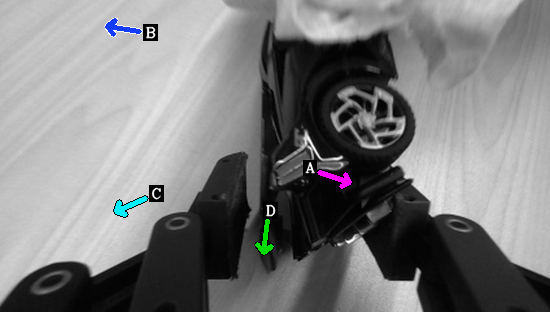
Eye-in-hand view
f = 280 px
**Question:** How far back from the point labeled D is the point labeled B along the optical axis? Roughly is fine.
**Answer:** 6 centimeters

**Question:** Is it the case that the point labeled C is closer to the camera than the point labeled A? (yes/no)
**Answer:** no

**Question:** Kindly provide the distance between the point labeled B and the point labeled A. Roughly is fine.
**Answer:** 17 centimeters

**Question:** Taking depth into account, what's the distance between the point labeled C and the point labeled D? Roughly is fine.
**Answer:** 6 centimeters

